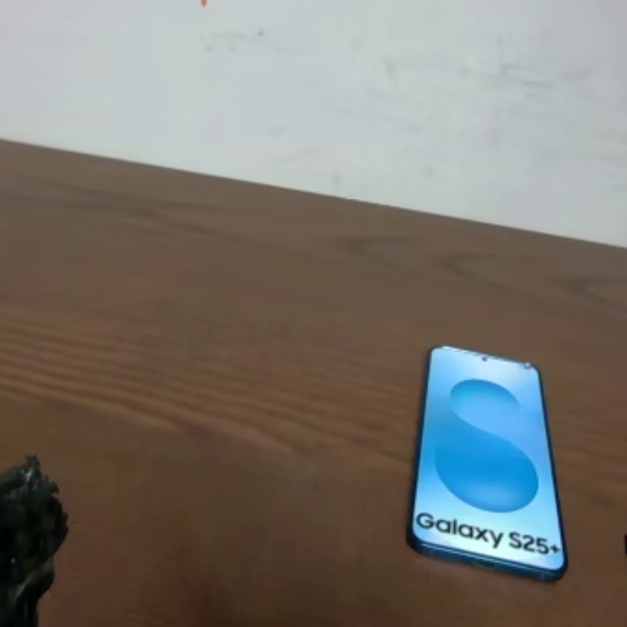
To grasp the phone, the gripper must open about 3 inches.
